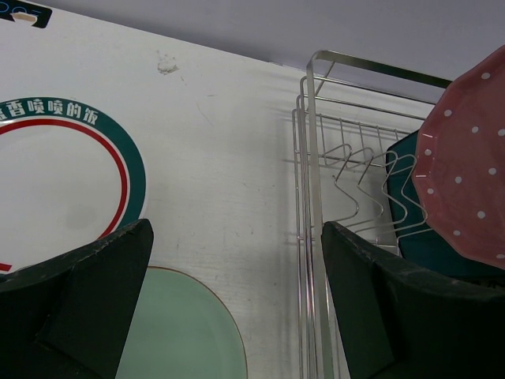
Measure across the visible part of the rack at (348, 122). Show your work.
Actual span ≈ 14.9 cm
Edge pixels: (296, 212), (428, 230)
Span in the image = √((428 - 296)² + (230 - 212)²) = 133 px
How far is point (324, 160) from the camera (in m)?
0.42
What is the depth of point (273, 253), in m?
0.36
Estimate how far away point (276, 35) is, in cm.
42.8
